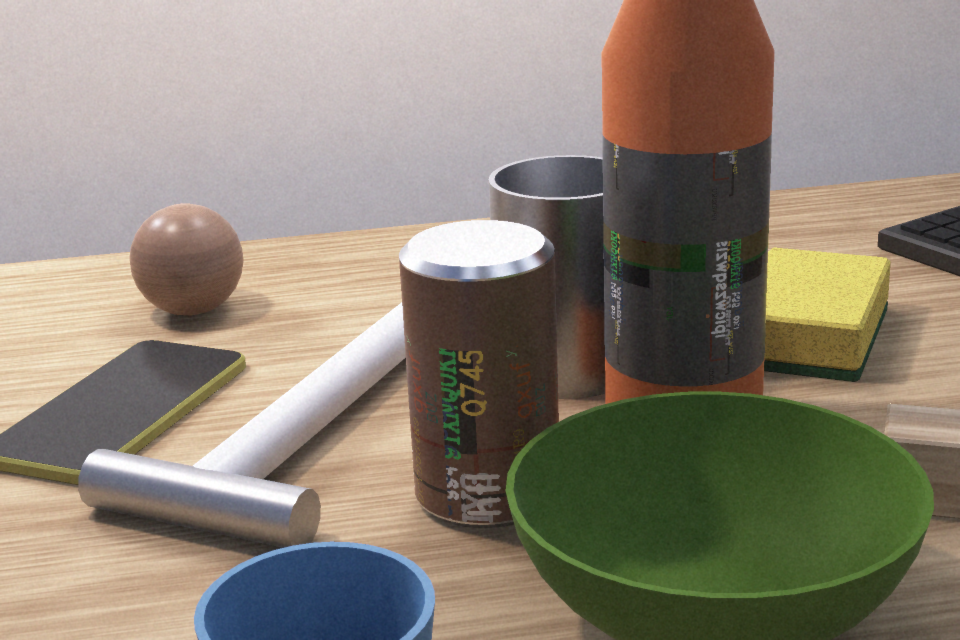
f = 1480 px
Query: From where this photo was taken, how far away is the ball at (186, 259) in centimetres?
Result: 85.4
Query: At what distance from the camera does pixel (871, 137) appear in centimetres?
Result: 122.5
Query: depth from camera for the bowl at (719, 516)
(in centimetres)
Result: 62.5
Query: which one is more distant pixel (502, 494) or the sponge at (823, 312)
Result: sponge at (823, 312)
